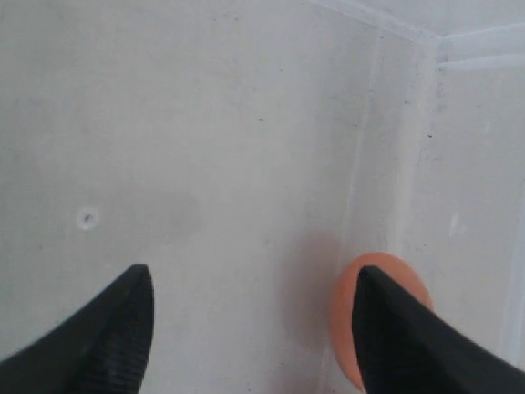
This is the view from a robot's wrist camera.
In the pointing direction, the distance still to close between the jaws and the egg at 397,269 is 6 centimetres.
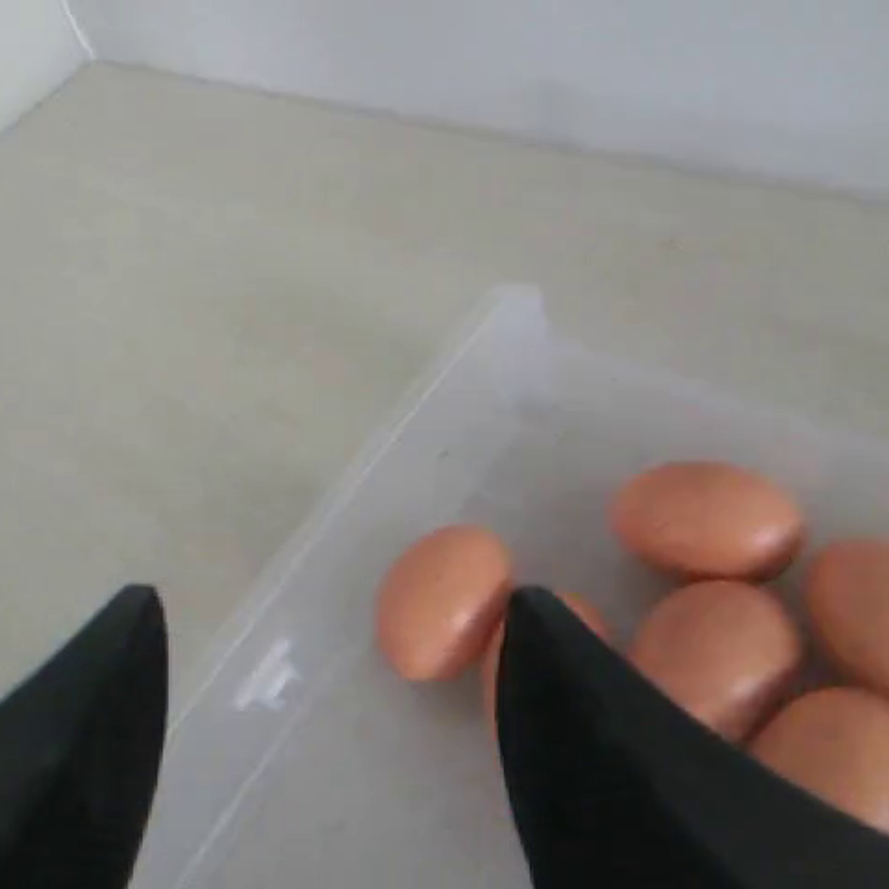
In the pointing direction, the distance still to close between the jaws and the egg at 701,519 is 16 centimetres.
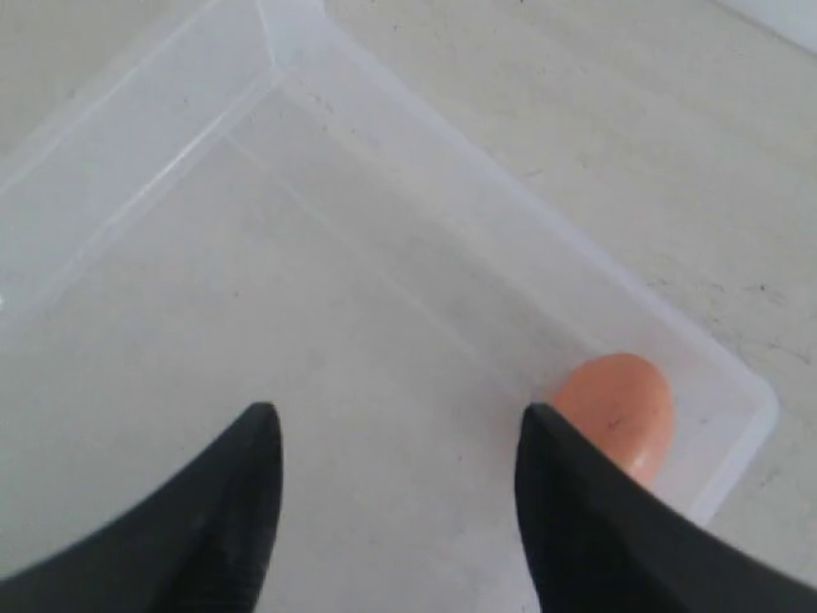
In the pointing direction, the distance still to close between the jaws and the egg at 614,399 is 8 centimetres.
